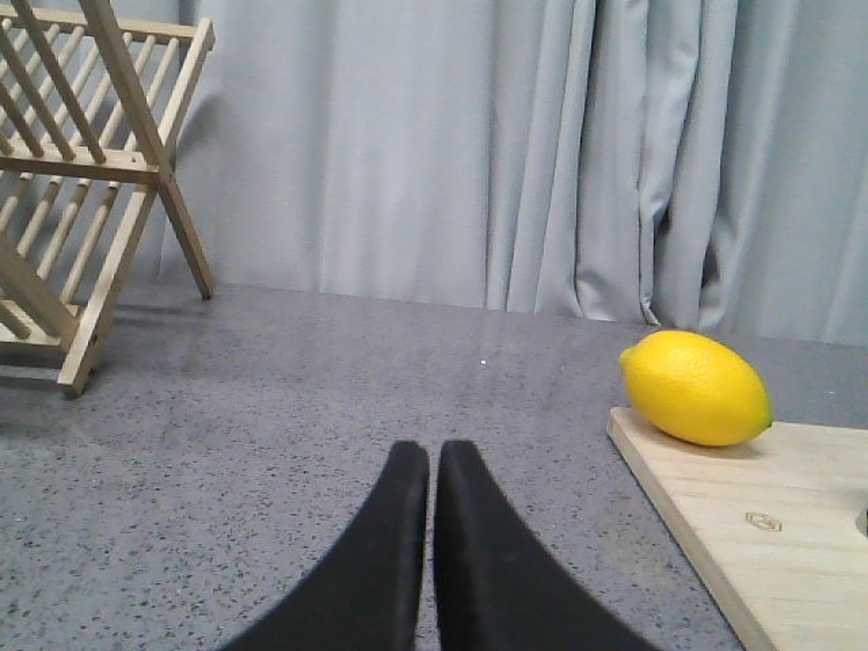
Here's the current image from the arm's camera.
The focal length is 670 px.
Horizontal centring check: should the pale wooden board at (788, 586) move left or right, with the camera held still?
left
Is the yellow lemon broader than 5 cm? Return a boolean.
true
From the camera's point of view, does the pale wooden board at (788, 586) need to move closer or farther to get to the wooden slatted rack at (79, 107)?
farther
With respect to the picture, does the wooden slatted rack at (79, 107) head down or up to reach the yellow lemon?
down
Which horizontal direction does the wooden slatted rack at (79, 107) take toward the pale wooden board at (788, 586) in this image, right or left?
right
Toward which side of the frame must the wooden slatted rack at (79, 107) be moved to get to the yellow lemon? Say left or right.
right
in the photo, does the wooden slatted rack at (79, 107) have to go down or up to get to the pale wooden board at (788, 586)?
down
